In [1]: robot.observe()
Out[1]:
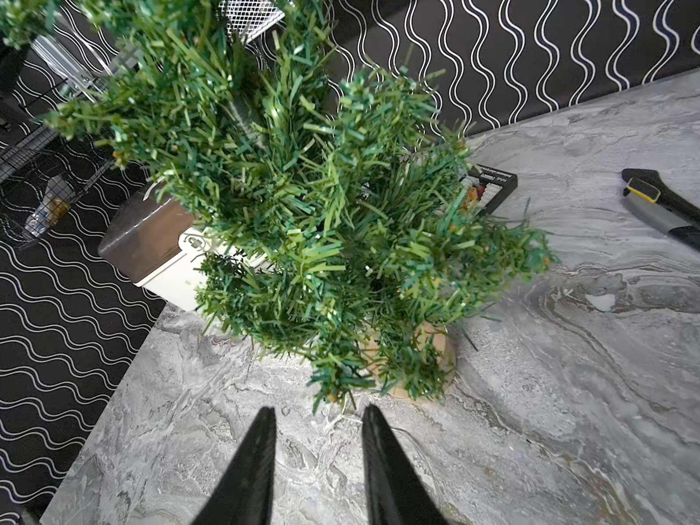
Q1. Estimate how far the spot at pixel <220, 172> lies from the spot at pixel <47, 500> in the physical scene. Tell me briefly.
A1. The distance is about 82.0 cm.

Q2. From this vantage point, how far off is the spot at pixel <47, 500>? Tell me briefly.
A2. Around 53.7 cm.

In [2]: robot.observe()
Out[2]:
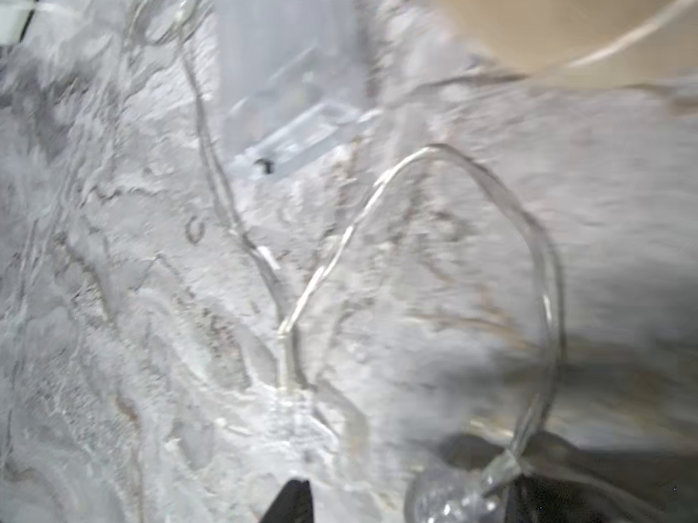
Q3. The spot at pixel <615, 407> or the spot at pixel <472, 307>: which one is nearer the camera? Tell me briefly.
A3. The spot at pixel <615, 407>, I think.

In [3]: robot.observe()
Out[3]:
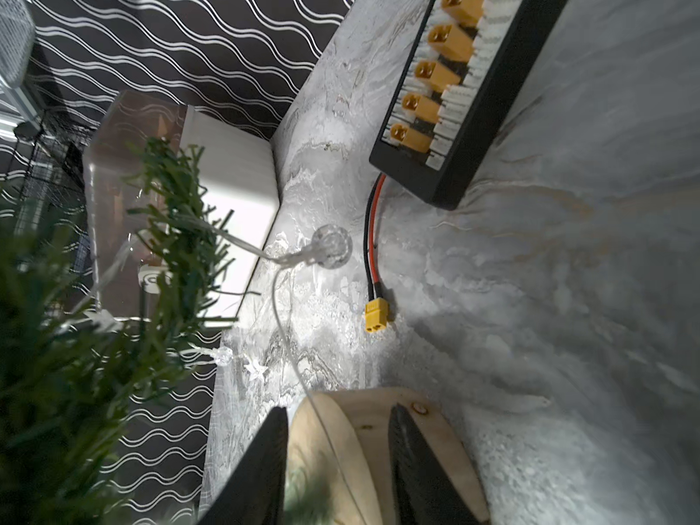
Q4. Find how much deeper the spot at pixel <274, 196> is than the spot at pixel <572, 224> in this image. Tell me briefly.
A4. 30.7 cm farther.

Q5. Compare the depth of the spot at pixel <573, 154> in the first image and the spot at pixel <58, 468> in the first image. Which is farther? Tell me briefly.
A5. The farther one is the spot at pixel <58, 468> in the first image.

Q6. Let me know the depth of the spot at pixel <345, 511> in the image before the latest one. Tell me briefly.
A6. Its depth is about 13.2 cm.

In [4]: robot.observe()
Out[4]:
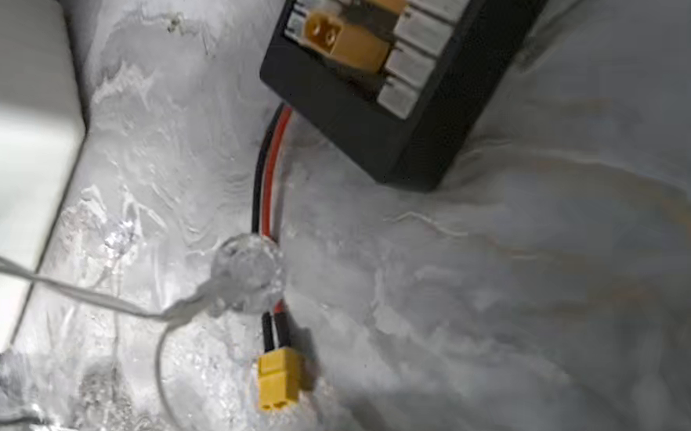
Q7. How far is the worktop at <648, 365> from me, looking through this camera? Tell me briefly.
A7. Maybe 10.4 cm.

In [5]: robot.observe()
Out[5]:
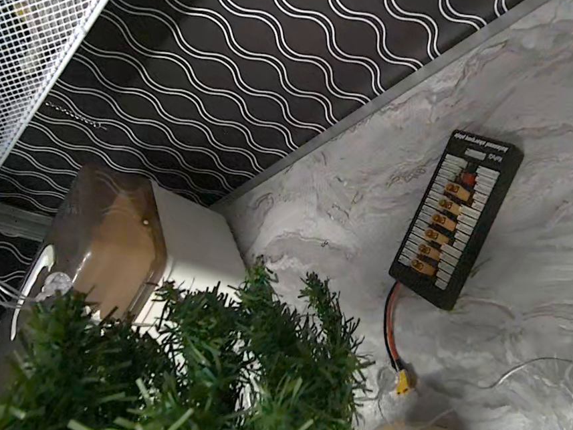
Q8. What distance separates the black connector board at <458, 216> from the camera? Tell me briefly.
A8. Around 37.9 cm.

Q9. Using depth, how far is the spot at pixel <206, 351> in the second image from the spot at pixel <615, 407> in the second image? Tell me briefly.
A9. Just about 15.0 cm.

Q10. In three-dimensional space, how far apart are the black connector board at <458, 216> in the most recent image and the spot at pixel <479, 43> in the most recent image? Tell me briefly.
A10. They're about 18.9 cm apart.

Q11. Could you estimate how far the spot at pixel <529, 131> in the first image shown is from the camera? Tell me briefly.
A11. About 49.3 cm from the camera.

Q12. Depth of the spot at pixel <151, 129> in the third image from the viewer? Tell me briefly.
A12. It's about 36.3 cm away.

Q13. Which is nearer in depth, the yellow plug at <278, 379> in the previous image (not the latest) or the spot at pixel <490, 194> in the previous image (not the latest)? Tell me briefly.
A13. The spot at pixel <490, 194> in the previous image (not the latest) sits closer.

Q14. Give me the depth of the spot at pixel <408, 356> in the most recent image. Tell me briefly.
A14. Estimated at 39.8 cm.

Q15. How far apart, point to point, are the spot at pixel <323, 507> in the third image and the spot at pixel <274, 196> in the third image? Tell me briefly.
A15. Estimated: 35.5 cm.

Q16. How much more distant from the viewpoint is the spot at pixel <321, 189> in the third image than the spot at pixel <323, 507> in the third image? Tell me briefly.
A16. The gap is 17.7 cm.

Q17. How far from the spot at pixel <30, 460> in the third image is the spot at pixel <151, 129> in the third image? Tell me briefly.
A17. I'd say 39.5 cm.

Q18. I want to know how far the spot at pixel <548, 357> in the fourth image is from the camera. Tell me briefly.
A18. 11.7 cm.

